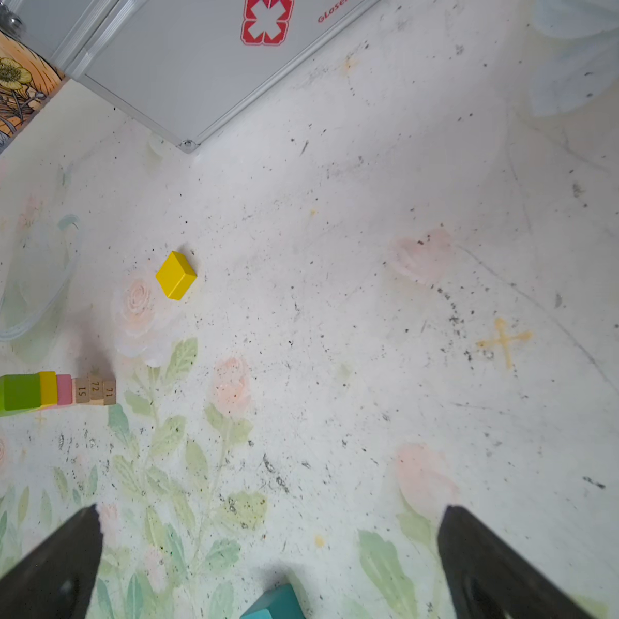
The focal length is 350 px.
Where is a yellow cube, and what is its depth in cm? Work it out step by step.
Position in the image: (175, 276)
Edges: (164, 291), (187, 260)
Apparent span = sqrt((187 - 164)^2 + (291 - 260)^2) = 39 px
True span: about 3.6 cm
Depth = focal length * true span / apparent span = 350 * 3.6 / 39 = 32.3 cm
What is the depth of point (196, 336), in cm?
32.3
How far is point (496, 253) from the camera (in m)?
0.20
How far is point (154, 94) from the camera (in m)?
0.27
